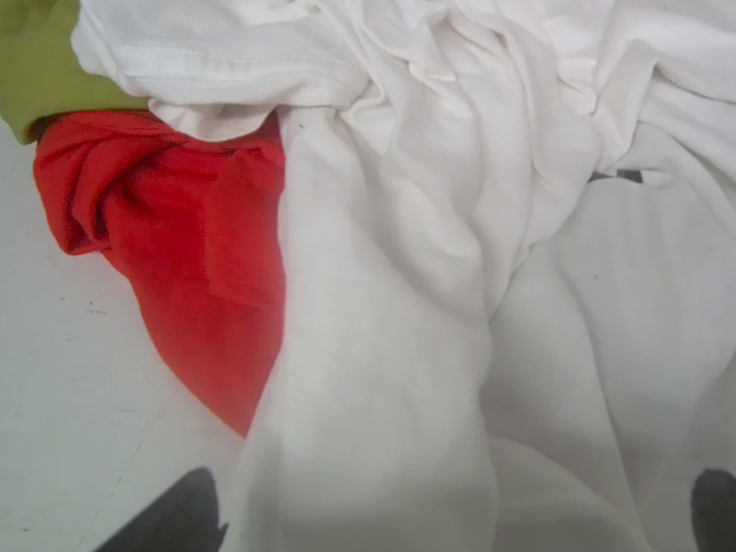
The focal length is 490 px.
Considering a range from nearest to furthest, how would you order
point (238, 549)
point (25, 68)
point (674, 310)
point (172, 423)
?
point (238, 549), point (674, 310), point (172, 423), point (25, 68)

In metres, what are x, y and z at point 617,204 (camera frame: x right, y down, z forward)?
(0.089, -0.024, 0.160)

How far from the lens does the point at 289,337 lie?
0.134 meters

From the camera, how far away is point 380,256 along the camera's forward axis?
14.6 centimetres

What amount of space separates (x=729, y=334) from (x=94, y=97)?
9.77 inches

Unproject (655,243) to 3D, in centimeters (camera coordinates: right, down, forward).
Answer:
(9.6, -1.0, 14.9)

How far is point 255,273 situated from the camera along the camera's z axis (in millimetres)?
181

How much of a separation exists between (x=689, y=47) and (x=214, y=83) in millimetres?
178

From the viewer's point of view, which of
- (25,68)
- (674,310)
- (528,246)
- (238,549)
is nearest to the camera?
(238,549)

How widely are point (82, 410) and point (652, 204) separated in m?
0.214

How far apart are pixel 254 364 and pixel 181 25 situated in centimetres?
12.0

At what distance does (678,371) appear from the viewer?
14.0cm

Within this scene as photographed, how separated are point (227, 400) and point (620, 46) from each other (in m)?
0.189

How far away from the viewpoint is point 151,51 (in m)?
0.180

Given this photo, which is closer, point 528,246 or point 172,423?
point 528,246

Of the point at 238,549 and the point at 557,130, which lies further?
the point at 557,130

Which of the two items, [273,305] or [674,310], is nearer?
[674,310]

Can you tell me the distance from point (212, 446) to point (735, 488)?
0.520ft

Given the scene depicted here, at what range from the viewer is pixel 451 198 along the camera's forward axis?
0.549 feet

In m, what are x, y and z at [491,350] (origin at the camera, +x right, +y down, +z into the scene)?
(0.043, 0.023, 0.163)

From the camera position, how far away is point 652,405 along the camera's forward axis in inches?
5.58

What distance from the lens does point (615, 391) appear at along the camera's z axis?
144 mm

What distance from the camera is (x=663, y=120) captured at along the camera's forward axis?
0.167 metres
